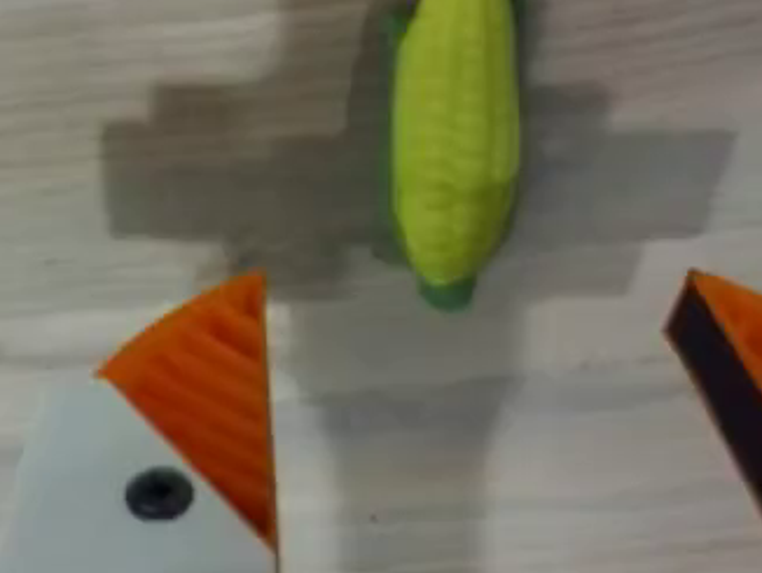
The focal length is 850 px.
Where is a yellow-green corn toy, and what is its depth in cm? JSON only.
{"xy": [456, 118], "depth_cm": 20.3}
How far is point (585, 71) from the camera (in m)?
0.232
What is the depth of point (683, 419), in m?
0.283
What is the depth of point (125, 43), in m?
0.225
